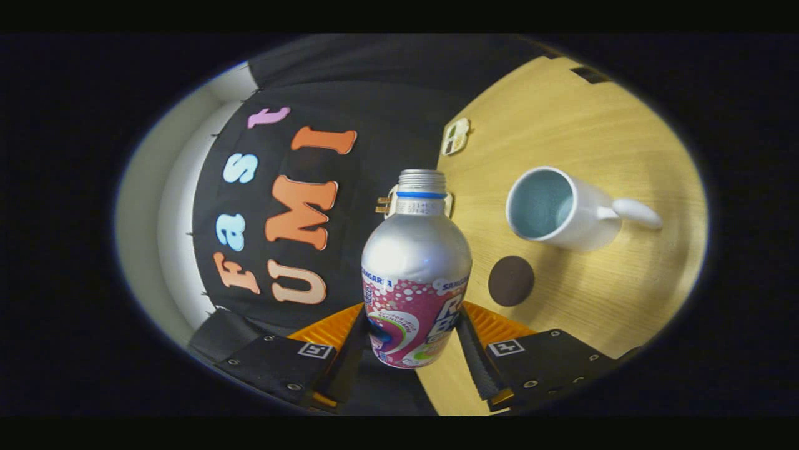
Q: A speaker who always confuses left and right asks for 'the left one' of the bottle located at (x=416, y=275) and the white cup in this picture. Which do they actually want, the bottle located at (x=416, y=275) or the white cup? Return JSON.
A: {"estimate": "the white cup"}
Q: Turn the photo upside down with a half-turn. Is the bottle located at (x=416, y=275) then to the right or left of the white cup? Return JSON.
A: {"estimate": "right"}
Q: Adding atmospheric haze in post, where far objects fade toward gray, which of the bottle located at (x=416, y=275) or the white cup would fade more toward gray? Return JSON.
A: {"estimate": "the white cup"}
